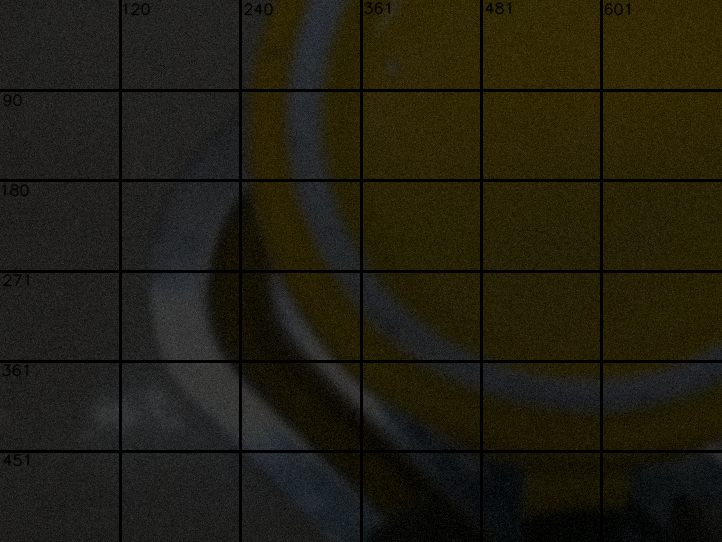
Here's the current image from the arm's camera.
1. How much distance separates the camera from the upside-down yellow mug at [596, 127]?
roughly 11.6 centimetres
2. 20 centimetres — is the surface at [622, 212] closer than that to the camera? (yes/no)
yes
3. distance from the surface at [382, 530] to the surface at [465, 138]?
roughly 5.0 centimetres
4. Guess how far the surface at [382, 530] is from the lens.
roughly 12.8 centimetres
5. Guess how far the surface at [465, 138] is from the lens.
roughly 11.9 centimetres
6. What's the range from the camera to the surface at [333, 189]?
roughly 12.1 centimetres
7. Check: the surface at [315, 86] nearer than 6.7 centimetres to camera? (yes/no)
no
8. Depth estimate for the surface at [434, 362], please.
roughly 11.6 centimetres
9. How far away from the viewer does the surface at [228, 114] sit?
roughly 21.7 centimetres
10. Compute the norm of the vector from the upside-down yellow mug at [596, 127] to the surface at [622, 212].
roughly 1.0 centimetres
